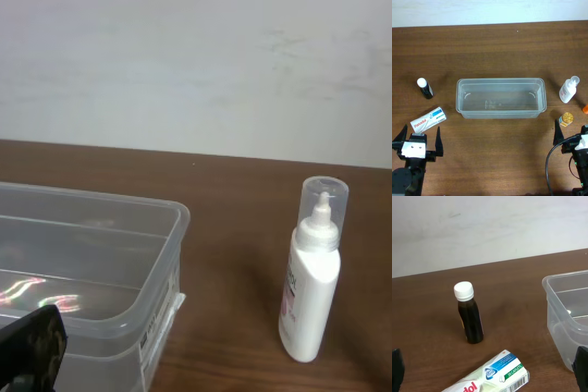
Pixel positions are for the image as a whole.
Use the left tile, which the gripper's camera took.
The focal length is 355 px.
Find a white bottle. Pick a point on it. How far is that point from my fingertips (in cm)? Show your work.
Where the fingertips would meet: at (233, 324), depth ≈ 9.5 cm
White bottle: at (311, 276), depth ≈ 23.3 cm
Ahead = object depth − fingertip depth = 23.3 − 9.5 = 13.8 cm
Right of the fingertips ≈ 5.1 cm
Down from the fingertips ≈ 1.9 cm
Straight-line distance = √(ahead² + right² + down²) = √(13.8² + 5.1² + 1.9²) = 14.8 cm
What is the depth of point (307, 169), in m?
0.603
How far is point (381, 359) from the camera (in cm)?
28.3
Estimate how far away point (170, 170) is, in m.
0.576
